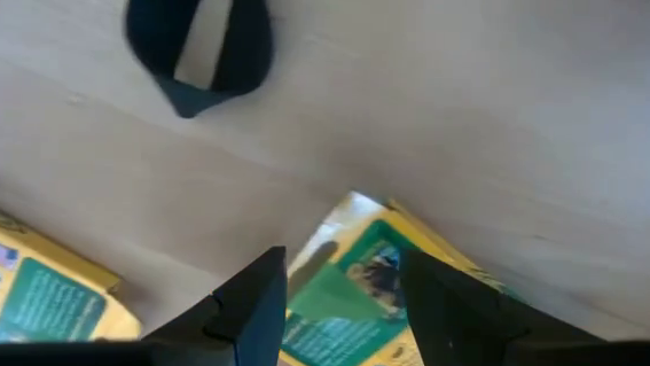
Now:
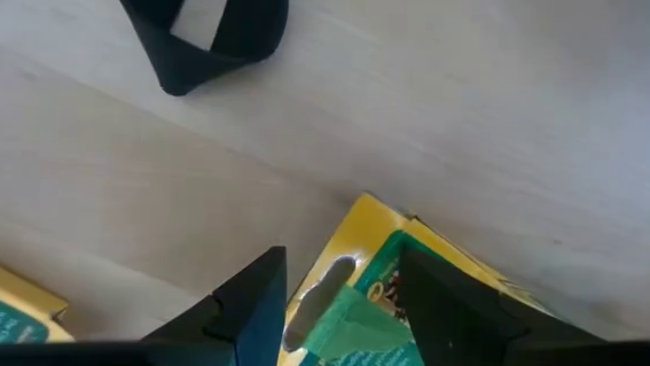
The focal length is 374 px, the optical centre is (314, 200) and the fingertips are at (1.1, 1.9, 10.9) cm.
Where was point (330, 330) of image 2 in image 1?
[312, 297]
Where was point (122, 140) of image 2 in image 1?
[149, 153]
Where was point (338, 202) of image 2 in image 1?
[328, 196]
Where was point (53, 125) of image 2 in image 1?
[95, 142]
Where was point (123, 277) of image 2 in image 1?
[158, 260]
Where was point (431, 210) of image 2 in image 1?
[413, 204]
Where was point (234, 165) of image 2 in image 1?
[240, 169]
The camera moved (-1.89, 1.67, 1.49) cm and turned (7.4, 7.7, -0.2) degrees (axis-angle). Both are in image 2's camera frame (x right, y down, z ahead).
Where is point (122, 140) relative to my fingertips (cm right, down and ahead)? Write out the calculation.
Same point in image 1: (149, 153)
Lens distortion: small
Corrected for the turn = (149, 153) rotated by (-7.4, -7.7, 0.2) degrees = (87, 199)
Disparity in y = 199 − 140 = 59 px
Pixels from centre = 199 − 200 = -1 px
Depth = (focal length × move down − pixels from centre × move ahead) / disparity = (374 × 1.67 − (-1) × 1.49) / 59 = (624.58 − (-1.49)) / 59 = 626.07 / 59 = 10.6 cm
Right of the camera = (x − centre x) × depth / focal length = (122 − 314) × 10.6 / 374 = -5.4 cm
Down from the camera = (y − centre y) × depth / focal length = (140 − 200) × 10.6 / 374 = -1.7 cm
Offset = (right, down, depth) − fingertips = (-5.4, -1.7, 10.6) − (1.1, 1.9, 10.9) = (-6.5, -3.6, -0.3) cm
If I closed now, would that point be between the fingertips? no
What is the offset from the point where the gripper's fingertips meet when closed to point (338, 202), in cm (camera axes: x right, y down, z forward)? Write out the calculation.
Same point in image 1: (328, 196)
Lens distortion: small
Corrected for the turn = (328, 196) rotated by (-7.4, -7.7, 0.2) degrees = (277, 245)
Disparity in x = 277 − 338 = -61 px
Pixels from centre = 277 − 314 = -37 px
Depth = (focal length × move right − pixels from centre × move ahead) / disparity = (374 × (-1.89) − (-37) × 1.49) / (-61) = (-706.86 − (-55.13)) / (-61) = -651.73 / (-61) = 10.7 cm
Right of the camera = (x − centre x) × depth / focal length = (338 − 314) × 10.7 / 374 = 0.7 cm
Down from the camera = (y − centre y) × depth / focal length = (202 − 200) × 10.7 / 374 = 0.1 cm
Offset = (right, down, depth) − fingertips = (0.7, 0.1, 10.7) − (1.1, 1.9, 10.9) = (-0.4, -1.8, -0.2) cm
If I closed now, would that point be between the fingertips? maybe
